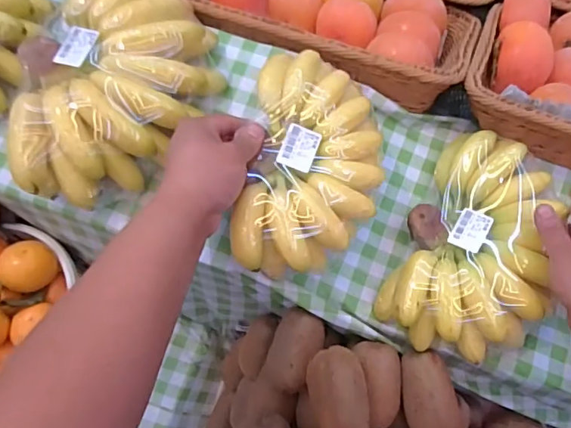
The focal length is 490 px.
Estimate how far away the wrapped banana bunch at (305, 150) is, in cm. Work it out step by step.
Edges: (317, 53), (273, 278)
Physical size ~ 20.8 cm
Size in pixels = sqrt((317 - 273)**2 + (278 - 53)**2) = 229 px
Depth = focal length * physical size / size in pixels = 490 * 20.8 / 229 = 44.5 cm
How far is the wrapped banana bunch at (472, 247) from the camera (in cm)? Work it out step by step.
Edges: (473, 132), (473, 364)
Physical size ~ 21.8 cm
Size in pixels = 364 - 132 = 232 px
Depth = focal length * physical size / size in pixels = 490 * 21.8 / 232 = 46.0 cm
